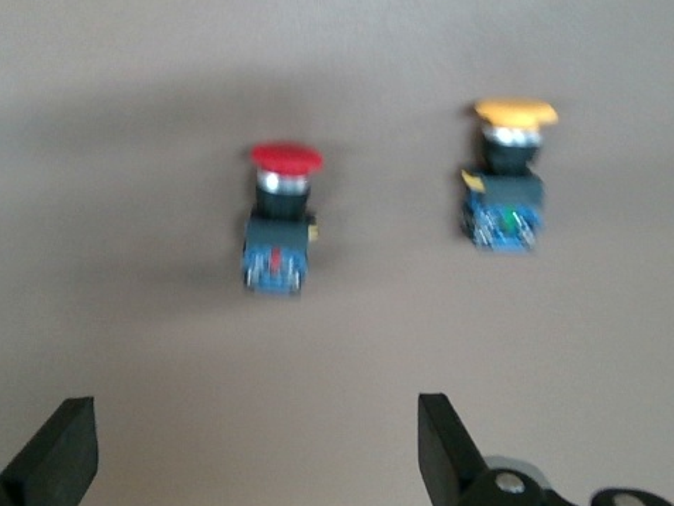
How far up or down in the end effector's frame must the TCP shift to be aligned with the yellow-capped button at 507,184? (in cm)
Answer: Go 5.7 centimetres up.
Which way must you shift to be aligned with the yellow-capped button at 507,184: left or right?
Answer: It's right for the yellow-capped button at 507,184.
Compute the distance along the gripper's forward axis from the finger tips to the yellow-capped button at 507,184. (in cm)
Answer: Estimated 12.1 centimetres.
